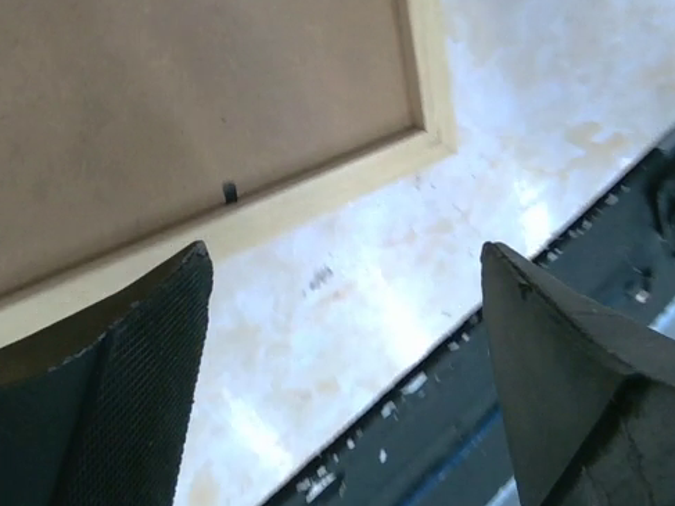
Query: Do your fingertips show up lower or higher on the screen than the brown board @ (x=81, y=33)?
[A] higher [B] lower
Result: B
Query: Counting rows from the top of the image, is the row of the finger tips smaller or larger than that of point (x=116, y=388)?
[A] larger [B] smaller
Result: B
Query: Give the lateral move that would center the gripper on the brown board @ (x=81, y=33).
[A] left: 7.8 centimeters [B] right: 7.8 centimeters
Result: A
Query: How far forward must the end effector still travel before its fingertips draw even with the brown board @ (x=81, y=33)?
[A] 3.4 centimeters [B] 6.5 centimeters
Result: B
